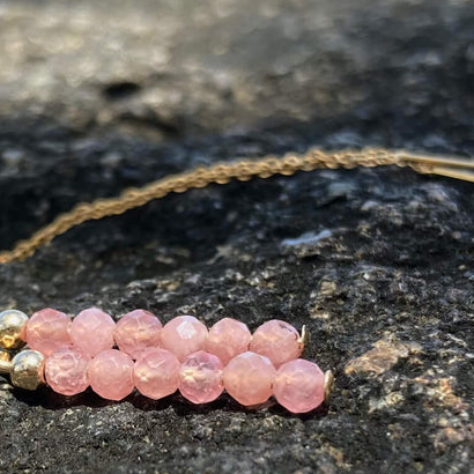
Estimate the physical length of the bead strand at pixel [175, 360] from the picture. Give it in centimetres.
about 2.2 centimetres
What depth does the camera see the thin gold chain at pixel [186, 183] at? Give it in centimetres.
about 12.3 centimetres
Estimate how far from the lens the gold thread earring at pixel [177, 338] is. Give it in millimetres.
about 110 millimetres
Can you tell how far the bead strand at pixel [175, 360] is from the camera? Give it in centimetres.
about 10.9 centimetres
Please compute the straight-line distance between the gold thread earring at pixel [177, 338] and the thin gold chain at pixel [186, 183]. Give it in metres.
about 0.018 metres
